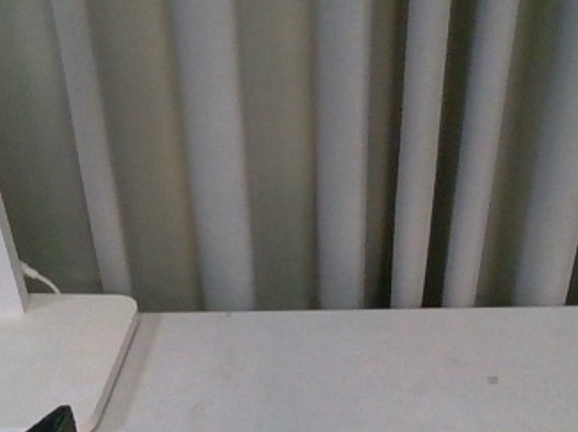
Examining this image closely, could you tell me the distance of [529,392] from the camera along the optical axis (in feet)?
1.656

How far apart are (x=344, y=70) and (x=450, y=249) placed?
0.602 ft

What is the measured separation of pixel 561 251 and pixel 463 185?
10.1cm

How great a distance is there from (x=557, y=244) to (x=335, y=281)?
19.3cm

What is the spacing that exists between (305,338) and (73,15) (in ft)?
0.988

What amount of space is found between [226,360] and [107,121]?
21.7 cm

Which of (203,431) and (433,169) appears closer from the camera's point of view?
(203,431)

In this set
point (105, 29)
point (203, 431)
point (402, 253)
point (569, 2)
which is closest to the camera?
point (203, 431)

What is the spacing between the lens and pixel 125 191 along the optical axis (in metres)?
0.618

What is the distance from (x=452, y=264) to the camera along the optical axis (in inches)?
24.21

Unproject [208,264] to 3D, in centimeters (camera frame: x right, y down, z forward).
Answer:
(-7.1, 4.3, 63.3)

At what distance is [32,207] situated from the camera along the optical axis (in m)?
0.632

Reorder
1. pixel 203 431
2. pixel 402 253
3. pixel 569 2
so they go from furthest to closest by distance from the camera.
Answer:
pixel 402 253 > pixel 569 2 > pixel 203 431

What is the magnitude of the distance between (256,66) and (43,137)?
0.192 meters

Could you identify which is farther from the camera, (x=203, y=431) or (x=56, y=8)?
(x=56, y=8)

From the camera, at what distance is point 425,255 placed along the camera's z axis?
2.025ft

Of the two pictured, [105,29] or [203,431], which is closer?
[203,431]

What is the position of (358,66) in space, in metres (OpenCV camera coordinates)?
(0.052, -0.111, 0.539)

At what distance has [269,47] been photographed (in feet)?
1.830

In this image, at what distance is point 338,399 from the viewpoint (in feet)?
1.641

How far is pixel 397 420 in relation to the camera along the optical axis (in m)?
0.477

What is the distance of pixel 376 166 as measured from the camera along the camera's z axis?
0.596 metres

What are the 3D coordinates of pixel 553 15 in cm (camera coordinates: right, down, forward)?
(19.4, -14.7, 52.6)
